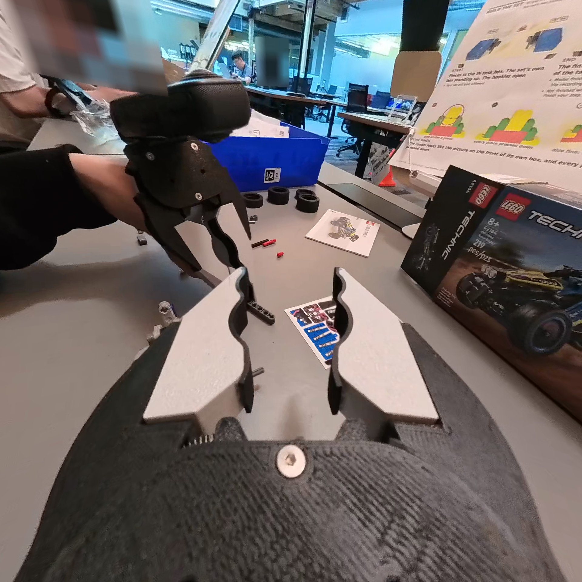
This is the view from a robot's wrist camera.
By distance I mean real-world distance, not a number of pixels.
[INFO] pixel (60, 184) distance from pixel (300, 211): 351 mm.
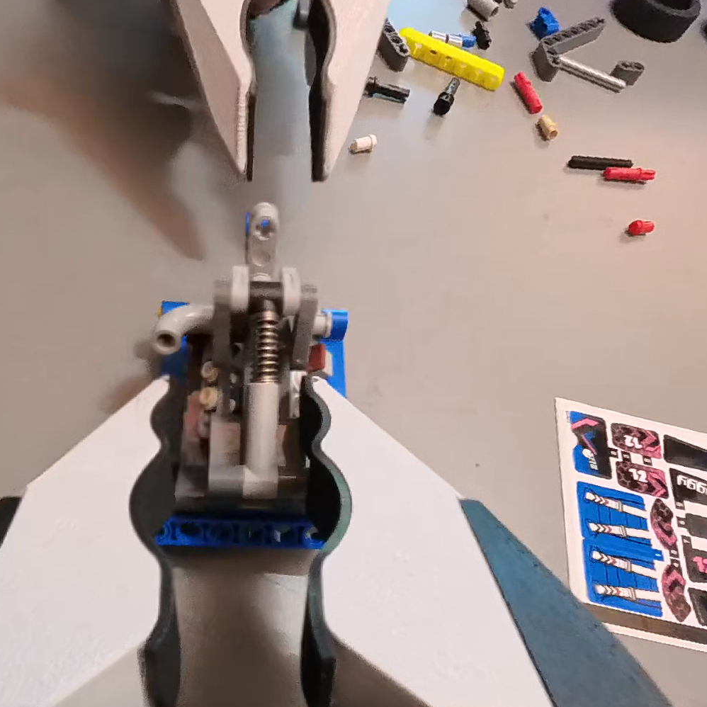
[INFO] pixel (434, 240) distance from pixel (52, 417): 164 mm.
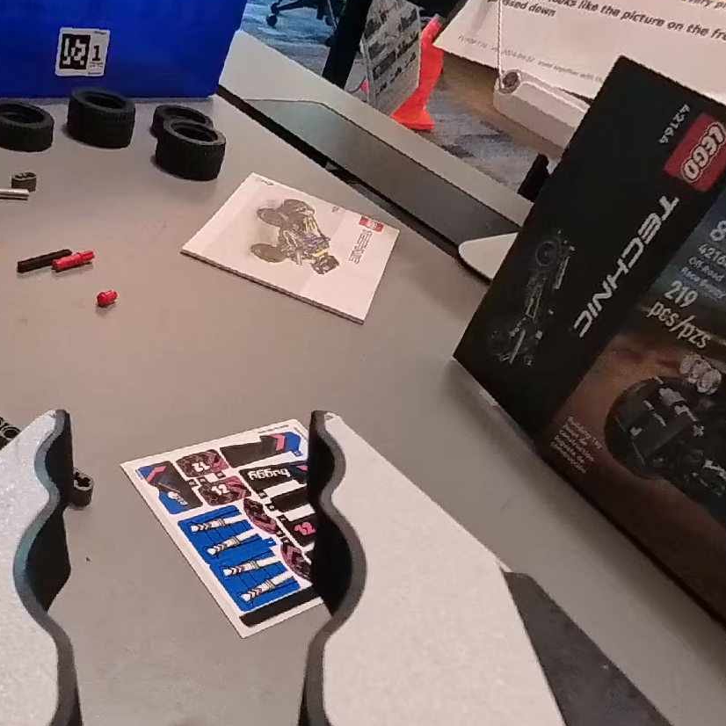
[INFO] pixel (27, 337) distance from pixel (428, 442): 177 mm.
